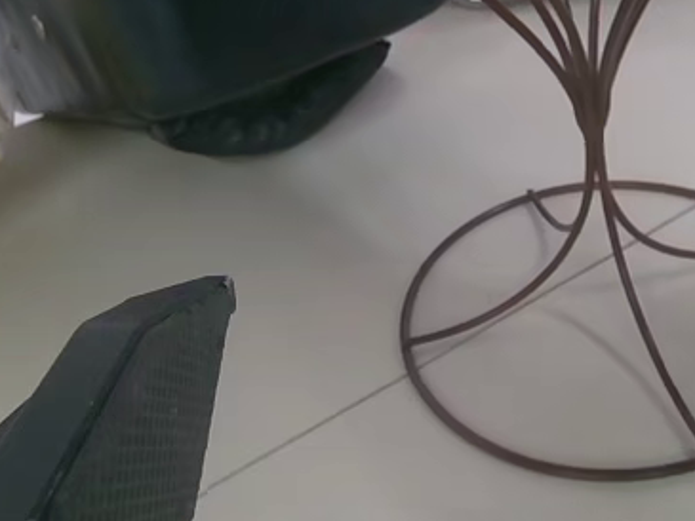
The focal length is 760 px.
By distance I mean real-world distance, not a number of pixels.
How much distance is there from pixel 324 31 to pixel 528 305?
0.540 feet

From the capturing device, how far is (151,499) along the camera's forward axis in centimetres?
7.5

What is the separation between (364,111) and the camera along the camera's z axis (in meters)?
0.441

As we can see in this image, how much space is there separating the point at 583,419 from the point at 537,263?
0.079 meters

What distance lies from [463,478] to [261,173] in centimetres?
22.9

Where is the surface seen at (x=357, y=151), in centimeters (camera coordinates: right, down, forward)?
(0.6, -5.9, 40.6)

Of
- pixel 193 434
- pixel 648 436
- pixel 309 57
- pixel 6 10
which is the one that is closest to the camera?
pixel 193 434

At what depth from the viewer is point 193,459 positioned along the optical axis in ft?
0.283

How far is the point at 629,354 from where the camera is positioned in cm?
24.8

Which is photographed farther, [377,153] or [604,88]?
[377,153]

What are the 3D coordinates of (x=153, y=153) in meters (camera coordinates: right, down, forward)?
(-0.114, -0.064, 0.459)

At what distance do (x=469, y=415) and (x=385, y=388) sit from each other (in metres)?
0.034

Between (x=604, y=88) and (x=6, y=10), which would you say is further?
(x=6, y=10)

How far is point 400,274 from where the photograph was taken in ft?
1.022

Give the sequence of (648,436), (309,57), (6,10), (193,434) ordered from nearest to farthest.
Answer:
1. (193,434)
2. (648,436)
3. (309,57)
4. (6,10)

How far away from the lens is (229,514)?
0.243 metres

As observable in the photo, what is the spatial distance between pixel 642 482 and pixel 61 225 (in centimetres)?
32.9

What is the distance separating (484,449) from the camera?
236 millimetres

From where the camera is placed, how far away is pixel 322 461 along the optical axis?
9.84 inches

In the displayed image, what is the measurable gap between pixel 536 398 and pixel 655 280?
70 mm

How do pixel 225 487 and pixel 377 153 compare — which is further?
pixel 377 153

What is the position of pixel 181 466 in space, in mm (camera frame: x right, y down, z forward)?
(-18, 22, 83)

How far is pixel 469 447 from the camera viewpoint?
238mm
